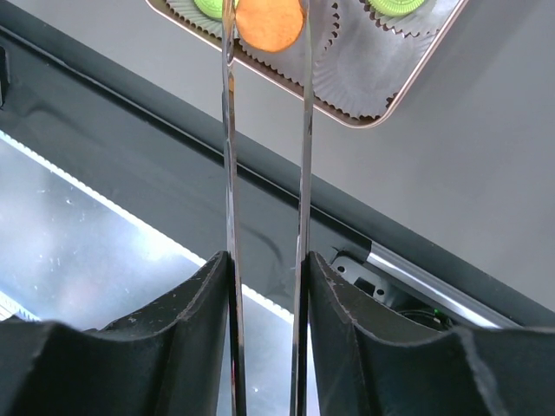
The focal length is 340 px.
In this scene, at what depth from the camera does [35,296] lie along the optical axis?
0.582m

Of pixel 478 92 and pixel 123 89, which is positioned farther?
pixel 123 89

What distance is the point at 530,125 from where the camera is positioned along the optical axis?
21.9 centimetres

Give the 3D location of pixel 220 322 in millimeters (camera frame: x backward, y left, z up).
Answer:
(-109, 18, -36)

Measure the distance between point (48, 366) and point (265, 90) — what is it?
271mm

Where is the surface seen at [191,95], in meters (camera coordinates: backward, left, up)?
(-0.307, 0.078, 0.104)

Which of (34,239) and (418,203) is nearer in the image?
(418,203)

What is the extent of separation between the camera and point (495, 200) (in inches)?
9.75

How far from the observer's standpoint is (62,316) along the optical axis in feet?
1.889

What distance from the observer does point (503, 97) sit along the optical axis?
0.716 ft

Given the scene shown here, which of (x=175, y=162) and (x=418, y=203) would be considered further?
(x=175, y=162)

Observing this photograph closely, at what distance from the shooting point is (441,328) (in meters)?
0.280

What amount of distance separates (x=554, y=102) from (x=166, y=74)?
295 mm

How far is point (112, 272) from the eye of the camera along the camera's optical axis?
1.511ft

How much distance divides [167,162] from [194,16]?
145 mm

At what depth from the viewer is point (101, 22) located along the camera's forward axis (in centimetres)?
30.7

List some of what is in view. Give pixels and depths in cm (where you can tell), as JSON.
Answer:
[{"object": "orange cookie", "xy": [270, 22]}, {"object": "dark mounting rail", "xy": [408, 260], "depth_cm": 30.6}]

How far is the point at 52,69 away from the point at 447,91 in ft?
1.237
